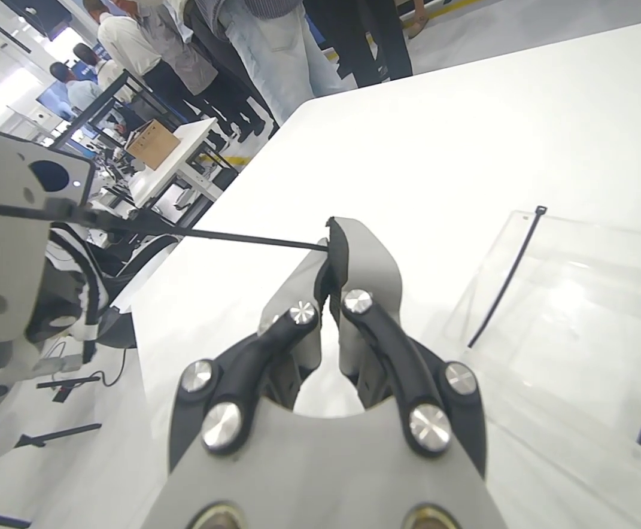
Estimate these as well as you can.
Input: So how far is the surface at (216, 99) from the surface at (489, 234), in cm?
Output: Approx. 268.8 centimeters.
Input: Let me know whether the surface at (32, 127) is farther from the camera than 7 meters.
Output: No.
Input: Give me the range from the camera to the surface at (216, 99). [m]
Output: Approx. 2.263 meters.
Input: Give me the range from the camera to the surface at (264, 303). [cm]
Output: Approx. 32.2 centimeters.
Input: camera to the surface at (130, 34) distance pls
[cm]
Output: Approx. 199.1 centimeters.
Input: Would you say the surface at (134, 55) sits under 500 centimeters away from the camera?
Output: Yes.
